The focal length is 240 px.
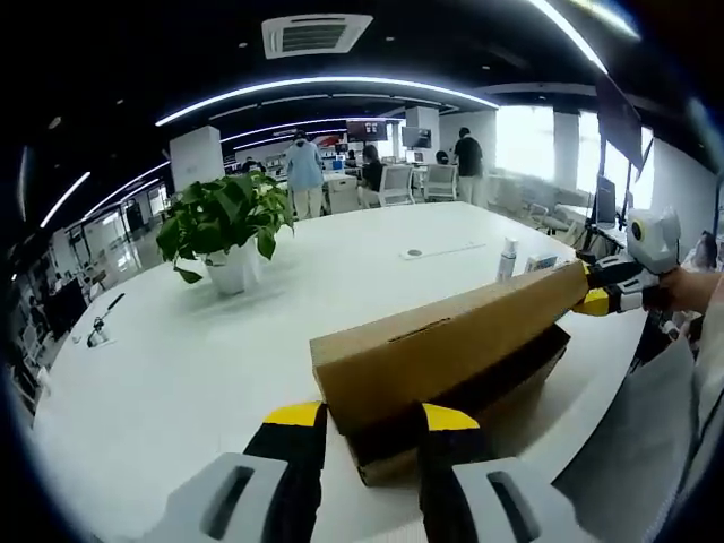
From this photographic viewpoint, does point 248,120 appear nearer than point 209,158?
No

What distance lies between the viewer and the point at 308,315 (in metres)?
0.45

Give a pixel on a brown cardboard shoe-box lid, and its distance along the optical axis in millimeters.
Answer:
[454, 341], 124 millimeters

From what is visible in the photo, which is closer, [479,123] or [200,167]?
[200,167]

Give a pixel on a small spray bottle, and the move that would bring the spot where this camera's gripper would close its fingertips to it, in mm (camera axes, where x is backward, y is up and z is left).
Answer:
(508, 258), offset (-317, 127, -286)

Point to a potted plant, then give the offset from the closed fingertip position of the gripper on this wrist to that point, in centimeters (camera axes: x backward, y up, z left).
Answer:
[221,226], offset (-26.7, 18.6, 30.1)

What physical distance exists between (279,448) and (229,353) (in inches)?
14.80

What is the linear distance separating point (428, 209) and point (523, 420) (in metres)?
1.03

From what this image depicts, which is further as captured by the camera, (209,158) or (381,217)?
(209,158)

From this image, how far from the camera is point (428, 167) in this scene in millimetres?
2887

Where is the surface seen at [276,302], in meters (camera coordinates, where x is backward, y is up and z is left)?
(-0.486, -0.016, 0.210)

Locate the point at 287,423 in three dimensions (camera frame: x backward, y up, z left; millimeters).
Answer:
(-81, -51, 34)

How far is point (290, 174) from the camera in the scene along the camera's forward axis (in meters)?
2.40

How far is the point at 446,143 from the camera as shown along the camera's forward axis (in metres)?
5.13

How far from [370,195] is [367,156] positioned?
0.52 meters

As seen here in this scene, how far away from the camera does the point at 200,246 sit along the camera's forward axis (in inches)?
15.06

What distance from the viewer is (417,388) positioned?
11.5cm

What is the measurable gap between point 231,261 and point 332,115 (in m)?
6.37

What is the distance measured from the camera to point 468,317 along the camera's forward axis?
0.13m

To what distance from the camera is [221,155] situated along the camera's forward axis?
393.8 centimetres
